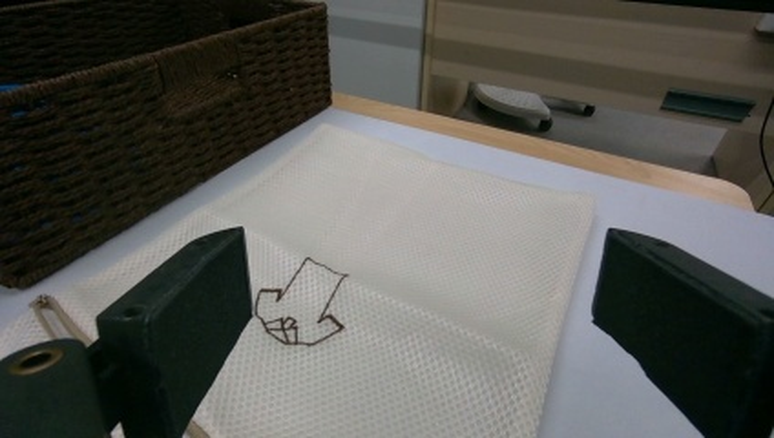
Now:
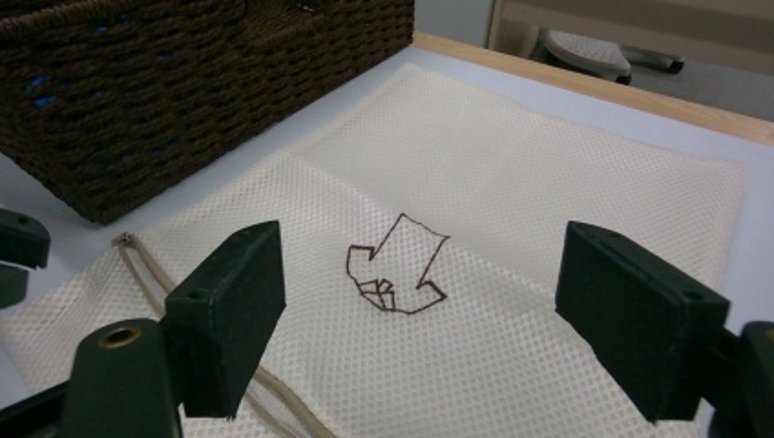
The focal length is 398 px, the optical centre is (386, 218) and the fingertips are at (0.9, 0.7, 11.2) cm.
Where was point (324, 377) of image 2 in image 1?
[226, 407]
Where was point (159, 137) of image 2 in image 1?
[80, 204]
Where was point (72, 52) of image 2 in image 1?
out of view
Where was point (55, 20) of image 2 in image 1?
out of view
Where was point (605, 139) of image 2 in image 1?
[490, 181]
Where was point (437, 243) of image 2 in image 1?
[336, 281]
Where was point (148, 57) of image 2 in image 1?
[68, 134]
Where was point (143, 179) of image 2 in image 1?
[63, 243]
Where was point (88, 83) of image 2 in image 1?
[7, 159]
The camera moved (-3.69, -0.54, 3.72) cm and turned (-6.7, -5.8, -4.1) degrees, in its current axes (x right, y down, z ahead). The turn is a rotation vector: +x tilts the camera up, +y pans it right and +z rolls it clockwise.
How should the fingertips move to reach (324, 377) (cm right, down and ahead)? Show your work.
Same point in image 1: (226, 407)
Lens distortion: small
Without the rotation = (226, 407) rotated by (6.7, 5.8, 4.1) degrees = (267, 338)
Shift in x = 267 - 324 = -57 px
Pixels from centre = 267 - 386 = -119 px
Depth = (focal length · move right - pixels from centre · move ahead) / shift = (398 · (-3.69) - (-119) · 3.72) / (-57) = (-1468.62 - (-442.68)) / (-57) = -1025.94 / (-57) = 18.0 cm
Right of the camera = (x - centre x) · depth / focal length = (324 - 386) · 18.0 / 398 = -2.8 cm
Down from the camera = (y - centre y) · depth / focal length = (377 - 218) · 18.0 / 398 = 7.2 cm
Offset = (right, down, depth) - fingertips = (-2.8, 7.2, 18.0) - (0.9, 0.7, 11.2) = (-3.7, 6.5, 6.8) cm
Between the fingers? no
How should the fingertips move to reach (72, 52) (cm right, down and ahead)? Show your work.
Same point in image 1: out of view, so can't triangulate
Estimated depth ≈ 20.3 cm
Right of the camera ≈ -16.2 cm
Down from the camera ≈ -8.6 cm
Offset = (right, down, depth) - fingertips = (-16.2, -8.6, 20.3) - (0.9, 0.7, 11.2) = (-17.1, -9.3, 9.1) cm
Between the fingers? no
